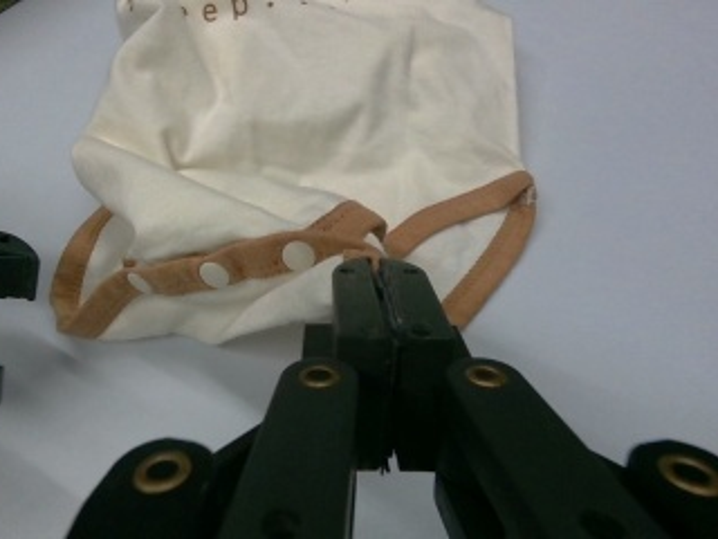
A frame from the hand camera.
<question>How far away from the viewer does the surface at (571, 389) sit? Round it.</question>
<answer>6in from the camera.</answer>
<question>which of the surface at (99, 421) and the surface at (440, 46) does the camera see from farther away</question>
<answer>The more distant is the surface at (440, 46).</answer>
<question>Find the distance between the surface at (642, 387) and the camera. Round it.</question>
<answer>It's about 6in away.</answer>
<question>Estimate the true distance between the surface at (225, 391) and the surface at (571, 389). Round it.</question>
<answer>The distance is about 4in.</answer>
